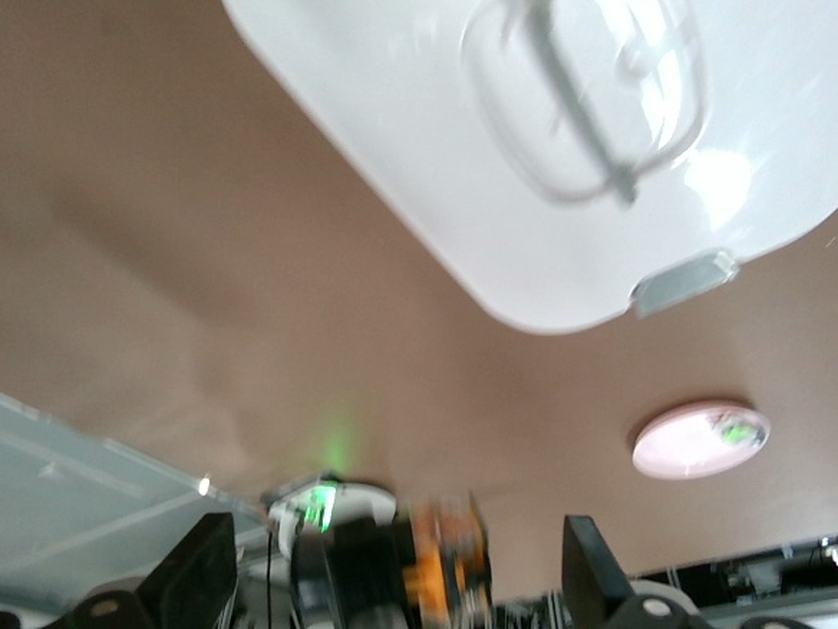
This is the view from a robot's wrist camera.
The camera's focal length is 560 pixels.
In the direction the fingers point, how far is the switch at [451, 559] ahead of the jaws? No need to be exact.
17cm
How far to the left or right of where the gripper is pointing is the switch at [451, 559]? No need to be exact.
Right: 2cm
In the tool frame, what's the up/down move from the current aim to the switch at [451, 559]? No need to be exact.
Down: 9cm
